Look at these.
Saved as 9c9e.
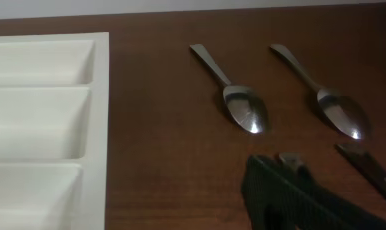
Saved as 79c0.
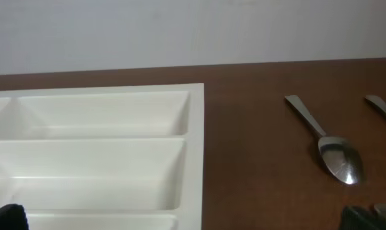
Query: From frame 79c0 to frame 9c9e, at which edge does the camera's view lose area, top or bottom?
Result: Top
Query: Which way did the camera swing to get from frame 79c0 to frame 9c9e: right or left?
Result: Right
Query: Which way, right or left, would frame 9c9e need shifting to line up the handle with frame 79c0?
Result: Right
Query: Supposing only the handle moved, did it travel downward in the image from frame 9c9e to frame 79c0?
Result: Yes
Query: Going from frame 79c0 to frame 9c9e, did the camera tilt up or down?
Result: Down
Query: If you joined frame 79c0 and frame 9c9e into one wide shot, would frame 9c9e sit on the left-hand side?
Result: No
